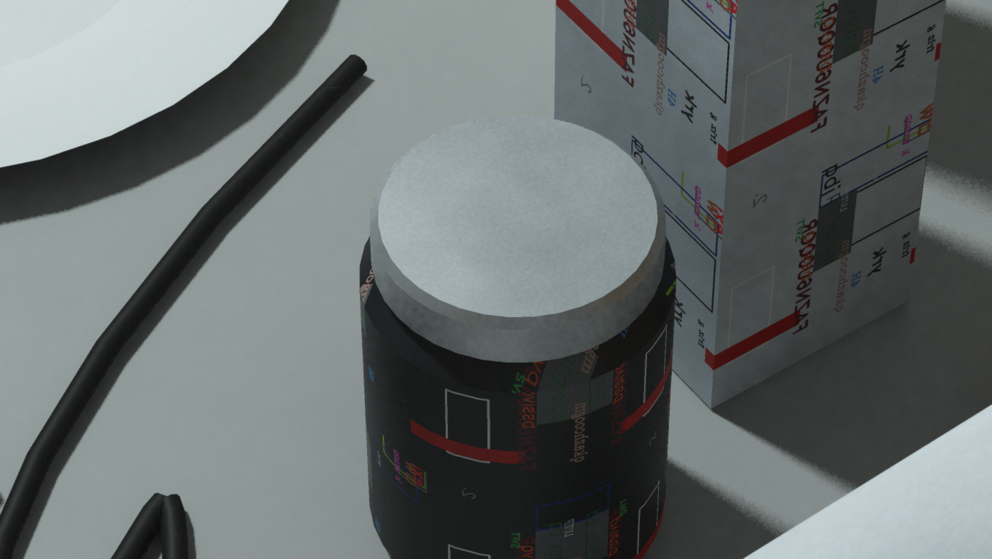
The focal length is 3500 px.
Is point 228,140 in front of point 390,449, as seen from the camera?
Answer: No
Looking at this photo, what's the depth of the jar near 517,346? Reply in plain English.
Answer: Estimated at 78.3 cm.
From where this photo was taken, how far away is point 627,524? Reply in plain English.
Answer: 84.2 cm, roughly.
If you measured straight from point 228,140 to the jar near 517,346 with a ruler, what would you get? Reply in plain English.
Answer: They're about 20.8 cm apart.
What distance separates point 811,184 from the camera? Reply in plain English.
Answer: Roughly 86.2 cm from the viewpoint.
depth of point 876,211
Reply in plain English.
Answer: 88.8 cm, roughly.
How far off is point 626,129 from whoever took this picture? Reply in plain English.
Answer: That's 87.2 cm.
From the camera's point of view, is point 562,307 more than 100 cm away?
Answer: No
